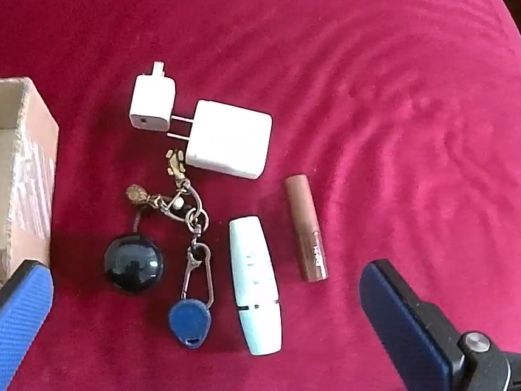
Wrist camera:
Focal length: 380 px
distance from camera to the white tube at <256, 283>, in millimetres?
About 215 mm.
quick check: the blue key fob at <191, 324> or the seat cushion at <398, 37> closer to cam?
The blue key fob sits closer.
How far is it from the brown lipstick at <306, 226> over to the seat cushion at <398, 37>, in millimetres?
~212 mm
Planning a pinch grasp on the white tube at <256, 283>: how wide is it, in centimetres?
About 2.6 cm.
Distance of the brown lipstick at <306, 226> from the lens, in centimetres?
The camera is 23.9 cm from the brown lipstick at <306, 226>.
